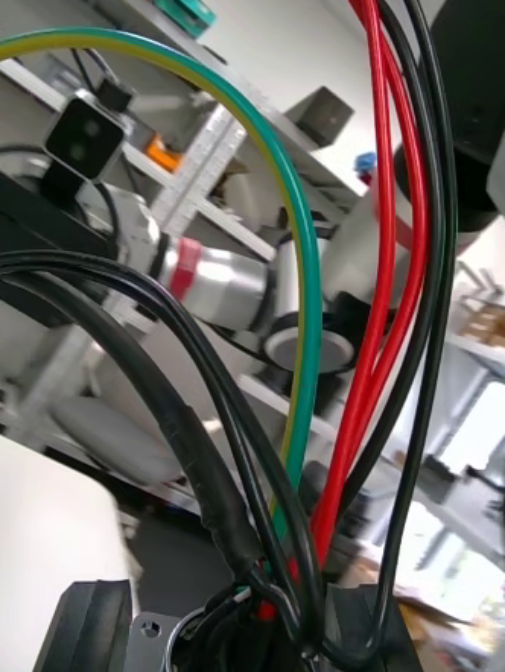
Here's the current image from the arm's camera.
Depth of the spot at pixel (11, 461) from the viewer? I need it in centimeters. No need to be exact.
It's roughly 86 centimeters from the lens.
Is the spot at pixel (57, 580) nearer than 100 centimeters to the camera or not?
Yes.
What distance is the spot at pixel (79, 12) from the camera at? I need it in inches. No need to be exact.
It's about 113 inches away.
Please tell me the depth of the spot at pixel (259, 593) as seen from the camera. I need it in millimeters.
It's roughly 92 millimeters from the lens.
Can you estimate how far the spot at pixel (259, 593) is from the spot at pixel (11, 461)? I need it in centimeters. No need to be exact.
86 centimeters or so.
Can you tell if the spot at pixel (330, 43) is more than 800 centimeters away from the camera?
No.
